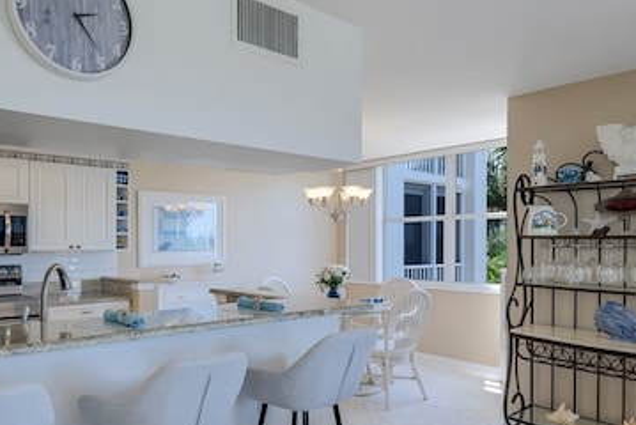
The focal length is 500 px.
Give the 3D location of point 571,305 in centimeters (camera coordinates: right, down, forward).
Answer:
(177, 68, 388)

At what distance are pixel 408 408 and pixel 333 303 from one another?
6.74 ft

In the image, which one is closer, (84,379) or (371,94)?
(84,379)

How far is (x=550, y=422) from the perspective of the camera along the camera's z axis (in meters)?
3.71

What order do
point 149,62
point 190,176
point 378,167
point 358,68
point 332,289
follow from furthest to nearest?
1. point 378,167
2. point 190,176
3. point 332,289
4. point 358,68
5. point 149,62

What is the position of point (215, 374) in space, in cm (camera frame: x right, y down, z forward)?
(-34, 53, 157)

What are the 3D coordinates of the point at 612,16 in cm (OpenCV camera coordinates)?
(141, -95, 281)

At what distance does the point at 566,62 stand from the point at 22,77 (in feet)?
10.3

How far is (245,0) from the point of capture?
2265mm

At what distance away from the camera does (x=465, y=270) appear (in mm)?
5982

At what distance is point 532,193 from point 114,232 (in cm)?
358

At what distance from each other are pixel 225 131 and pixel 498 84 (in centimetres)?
238

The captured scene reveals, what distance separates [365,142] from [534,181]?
7.02 feet

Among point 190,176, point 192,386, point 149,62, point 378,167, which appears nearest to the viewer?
point 192,386

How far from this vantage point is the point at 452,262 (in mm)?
6035

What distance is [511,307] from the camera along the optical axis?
4.19 meters

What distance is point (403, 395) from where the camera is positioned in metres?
4.66

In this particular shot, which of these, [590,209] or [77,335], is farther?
[590,209]

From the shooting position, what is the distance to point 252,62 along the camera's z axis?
2293 millimetres

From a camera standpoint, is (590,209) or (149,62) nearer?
(149,62)

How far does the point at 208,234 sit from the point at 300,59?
337 centimetres

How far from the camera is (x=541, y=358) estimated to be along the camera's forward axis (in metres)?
3.85

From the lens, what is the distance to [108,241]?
180 inches
